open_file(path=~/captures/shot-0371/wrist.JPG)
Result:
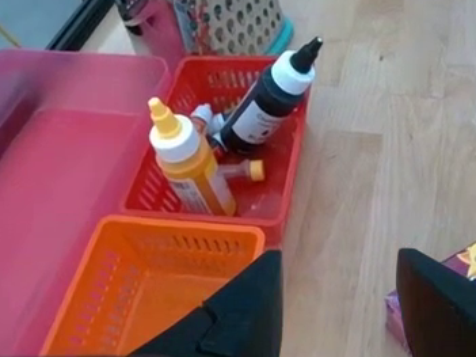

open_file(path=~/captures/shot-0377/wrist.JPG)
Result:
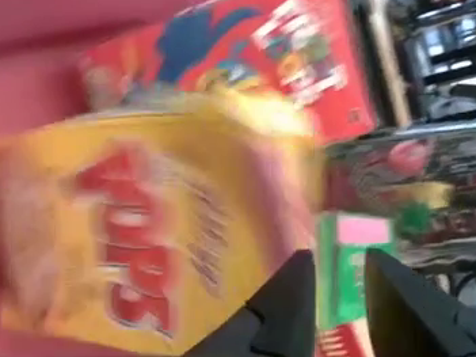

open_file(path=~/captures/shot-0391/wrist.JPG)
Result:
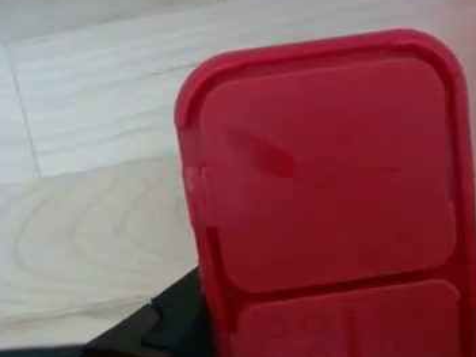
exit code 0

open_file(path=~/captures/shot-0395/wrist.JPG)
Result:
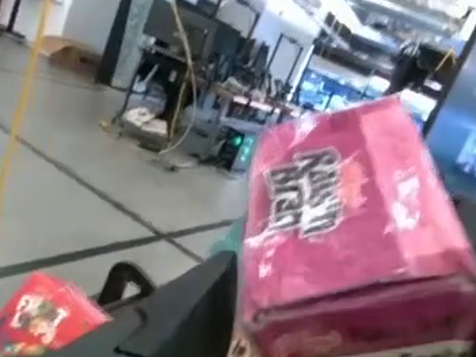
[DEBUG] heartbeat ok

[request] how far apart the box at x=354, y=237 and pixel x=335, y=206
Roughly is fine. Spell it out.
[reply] One centimetre.
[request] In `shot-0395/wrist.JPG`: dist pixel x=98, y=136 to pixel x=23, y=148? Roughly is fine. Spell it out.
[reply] One hundred two centimetres.
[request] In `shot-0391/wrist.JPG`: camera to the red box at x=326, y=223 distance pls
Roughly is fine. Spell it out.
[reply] Seven centimetres.
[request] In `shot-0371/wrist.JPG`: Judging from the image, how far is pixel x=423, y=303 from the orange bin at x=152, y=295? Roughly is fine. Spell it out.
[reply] Twenty-six centimetres.
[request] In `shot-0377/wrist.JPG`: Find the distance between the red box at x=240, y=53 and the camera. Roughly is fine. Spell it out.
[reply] Twenty centimetres.
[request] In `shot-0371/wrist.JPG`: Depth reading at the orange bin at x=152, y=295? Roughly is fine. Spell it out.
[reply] Thirty-two centimetres.
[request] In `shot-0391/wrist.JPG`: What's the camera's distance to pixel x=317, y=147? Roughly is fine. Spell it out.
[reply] Seven centimetres.
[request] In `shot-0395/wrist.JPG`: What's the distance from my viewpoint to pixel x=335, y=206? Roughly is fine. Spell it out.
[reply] Nine centimetres.
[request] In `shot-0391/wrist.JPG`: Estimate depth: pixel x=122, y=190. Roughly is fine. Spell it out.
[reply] Sixteen centimetres.
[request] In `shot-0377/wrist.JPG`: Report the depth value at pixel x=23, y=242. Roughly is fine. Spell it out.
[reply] Seventeen centimetres.
